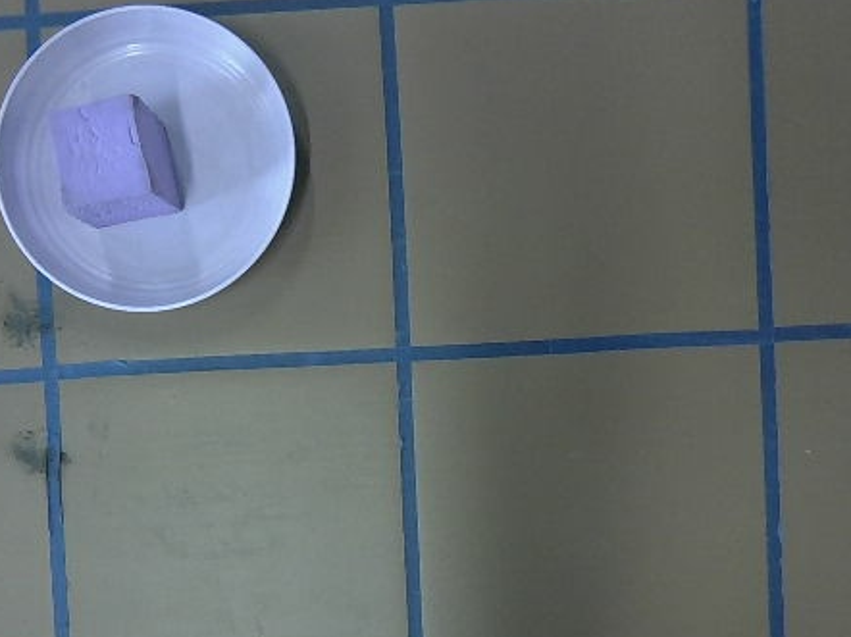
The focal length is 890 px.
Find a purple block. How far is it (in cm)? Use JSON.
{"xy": [112, 162], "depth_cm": 53.9}
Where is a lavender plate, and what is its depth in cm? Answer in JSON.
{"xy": [228, 185], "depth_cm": 59.7}
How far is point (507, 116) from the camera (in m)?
0.595
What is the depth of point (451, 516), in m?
0.598
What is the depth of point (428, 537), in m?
0.599
